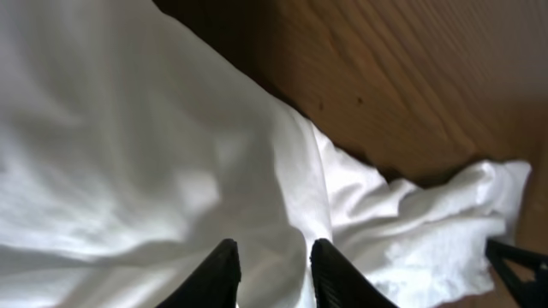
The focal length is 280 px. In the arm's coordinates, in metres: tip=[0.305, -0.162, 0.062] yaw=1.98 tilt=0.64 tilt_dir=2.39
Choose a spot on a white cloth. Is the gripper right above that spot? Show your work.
White cloth: at (163, 162)
Going straight down, the gripper lands at: (205, 196)
Offset right in the image ~ -0.019 m
Offset up in the image ~ 0.020 m
Image right, in the arm's axes = (cos(yaw), sin(yaw)) = (cos(1.98), sin(1.98)) = (-0.398, 0.917)
Image up, in the arm's axes = (-sin(yaw), cos(yaw)) = (-0.917, -0.398)
Move = offset right * image right + offset up * image up = -0.019 * (-0.398, 0.917) + 0.020 * (-0.917, -0.398) = (-0.011, -0.025) m
Goal = tip + move = (0.305, -0.162) + (-0.011, -0.025) = (0.294, -0.187) m
Length of the move = sqrt((-0.011)**2 + (-0.025)**2) = 0.027 m
Lined up (within 0.02 m)? 0.027 >= 0.02, so no
